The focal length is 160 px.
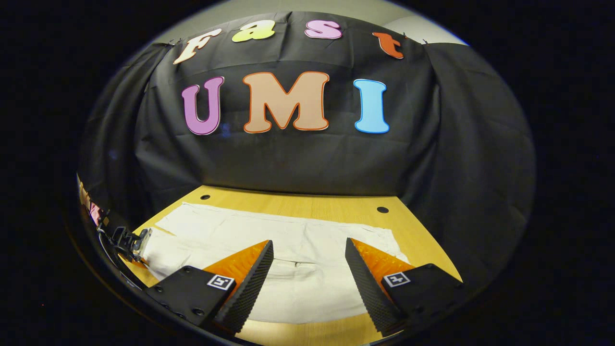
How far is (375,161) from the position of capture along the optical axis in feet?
2.121

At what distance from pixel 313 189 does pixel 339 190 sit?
12.5 cm

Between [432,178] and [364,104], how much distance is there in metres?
0.584

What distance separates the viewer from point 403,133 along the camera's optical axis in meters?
0.601

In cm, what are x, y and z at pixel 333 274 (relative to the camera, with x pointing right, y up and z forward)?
(6.1, -26.9, 30.3)

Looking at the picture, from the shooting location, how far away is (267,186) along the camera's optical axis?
707 mm

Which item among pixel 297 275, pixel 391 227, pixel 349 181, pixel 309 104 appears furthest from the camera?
pixel 349 181

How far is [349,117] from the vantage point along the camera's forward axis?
590mm

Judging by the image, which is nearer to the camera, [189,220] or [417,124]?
[189,220]

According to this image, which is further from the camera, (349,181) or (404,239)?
(349,181)

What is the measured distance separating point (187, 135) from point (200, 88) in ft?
0.901

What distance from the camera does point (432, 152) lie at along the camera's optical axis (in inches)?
24.53

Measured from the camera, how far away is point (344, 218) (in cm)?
55.4

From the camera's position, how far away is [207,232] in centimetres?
40.1

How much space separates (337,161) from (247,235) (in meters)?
0.480

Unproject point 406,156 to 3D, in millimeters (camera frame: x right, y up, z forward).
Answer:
(479, 116, 636)

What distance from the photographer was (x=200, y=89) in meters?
0.470
